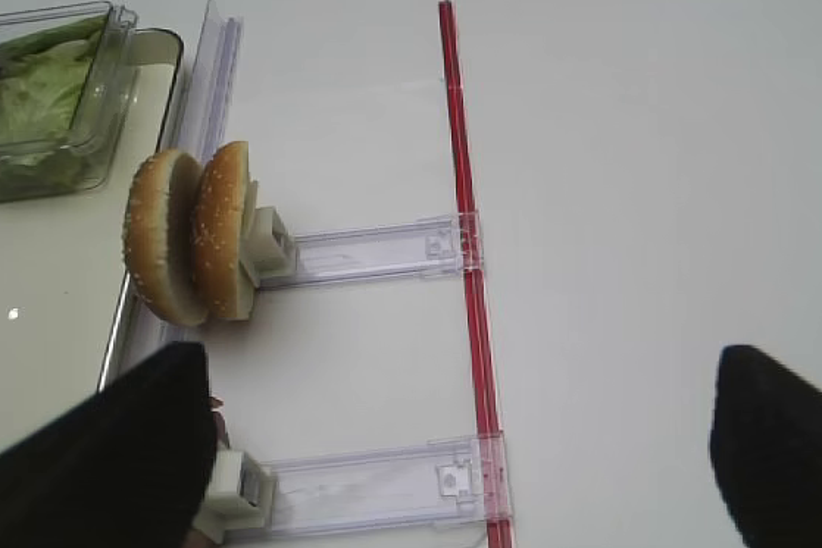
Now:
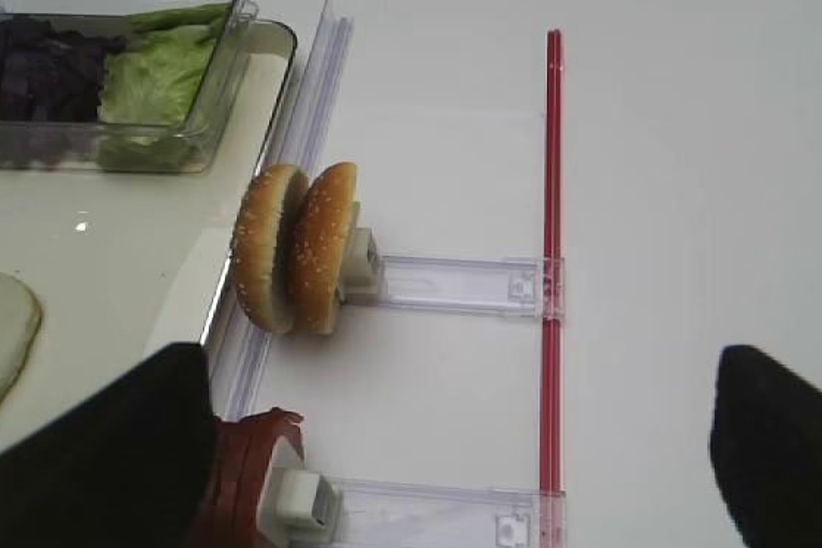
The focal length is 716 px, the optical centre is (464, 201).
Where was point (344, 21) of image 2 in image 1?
[232, 21]
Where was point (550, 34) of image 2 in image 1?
[441, 4]
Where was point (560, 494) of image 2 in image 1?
[499, 434]
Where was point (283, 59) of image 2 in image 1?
[169, 65]
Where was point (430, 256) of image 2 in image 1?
[343, 231]
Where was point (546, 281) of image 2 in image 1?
[462, 235]
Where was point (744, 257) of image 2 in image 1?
[652, 183]
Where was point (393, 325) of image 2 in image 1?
[312, 303]
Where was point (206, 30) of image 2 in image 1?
[85, 44]
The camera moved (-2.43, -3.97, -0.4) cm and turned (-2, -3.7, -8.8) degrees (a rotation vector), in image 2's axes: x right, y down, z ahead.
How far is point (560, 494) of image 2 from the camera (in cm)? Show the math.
Same point in image 1: (499, 434)
Lens distortion: small
Without the rotation = (499, 434) rotated by (2, 3.7, 8.8) degrees = (511, 414)
Parallax in y = 414 - 494 = -80 px
Pixels from centre = 414 - 201 = 213 px
Depth = (focal length * move down - pixels from centre * move ahead) / parallax = (716 * (-3.97) - 213 * (-0.4)) / (-80) = (-2842.52 - (-85.2)) / (-80) = -2757.32 / (-80) = 34.5 cm
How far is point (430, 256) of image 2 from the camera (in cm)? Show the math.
Same point in image 1: (343, 231)
Lens distortion: small
Without the rotation = (343, 231) rotated by (2, 3.7, 8.8) degrees = (389, 191)
Parallax in y = 191 - 256 = -65 px
Pixels from centre = 191 - 201 = -10 px
Depth = (focal length * move down - pixels from centre * move ahead) / parallax = (716 * (-3.97) - (-10) * (-0.4)) / (-65) = (-2842.52 - 4) / (-65) = -2846.52 / (-65) = 43.8 cm
